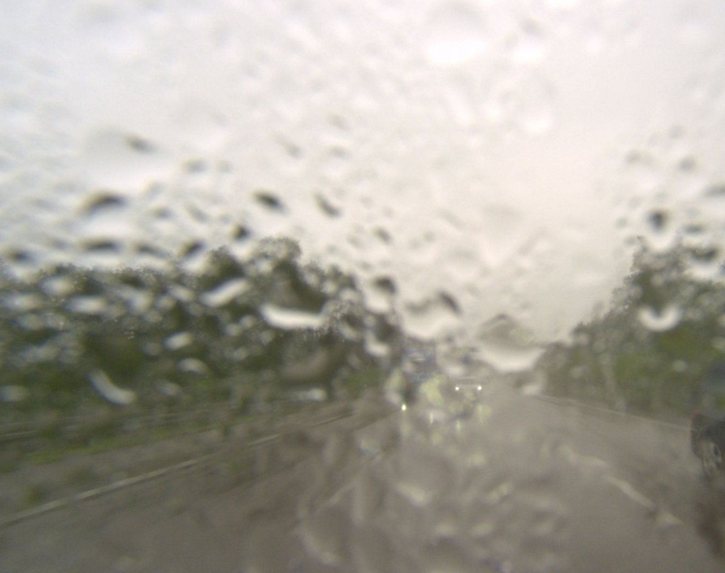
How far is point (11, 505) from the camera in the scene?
8032 mm

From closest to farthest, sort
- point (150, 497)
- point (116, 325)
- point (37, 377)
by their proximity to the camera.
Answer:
point (150, 497) < point (37, 377) < point (116, 325)

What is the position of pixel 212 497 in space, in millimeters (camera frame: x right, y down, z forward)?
(-2179, 3181, 7463)

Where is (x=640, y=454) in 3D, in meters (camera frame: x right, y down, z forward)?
(5.13, 3.03, 7.95)

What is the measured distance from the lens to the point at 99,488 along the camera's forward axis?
8.98 meters

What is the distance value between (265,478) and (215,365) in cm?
6473

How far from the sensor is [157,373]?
31458mm

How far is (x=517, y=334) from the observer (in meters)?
2.92

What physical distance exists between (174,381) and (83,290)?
45210 mm

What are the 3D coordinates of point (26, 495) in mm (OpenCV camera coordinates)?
(-5345, 3489, 8760)

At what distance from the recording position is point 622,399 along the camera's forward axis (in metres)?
18.6

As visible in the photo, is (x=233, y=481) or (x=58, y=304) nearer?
(x=233, y=481)

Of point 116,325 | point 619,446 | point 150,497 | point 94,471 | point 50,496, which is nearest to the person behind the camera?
point 150,497

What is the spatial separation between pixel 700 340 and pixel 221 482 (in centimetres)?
6500

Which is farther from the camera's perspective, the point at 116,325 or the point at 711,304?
the point at 116,325

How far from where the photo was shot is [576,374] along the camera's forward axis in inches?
1110

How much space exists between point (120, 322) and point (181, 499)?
69.0 meters

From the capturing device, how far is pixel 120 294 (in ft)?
241

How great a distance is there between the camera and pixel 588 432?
11.9 metres

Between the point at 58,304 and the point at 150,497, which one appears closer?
the point at 150,497

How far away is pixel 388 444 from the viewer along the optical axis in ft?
39.5

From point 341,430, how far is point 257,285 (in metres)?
52.9

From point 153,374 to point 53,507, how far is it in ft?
80.0
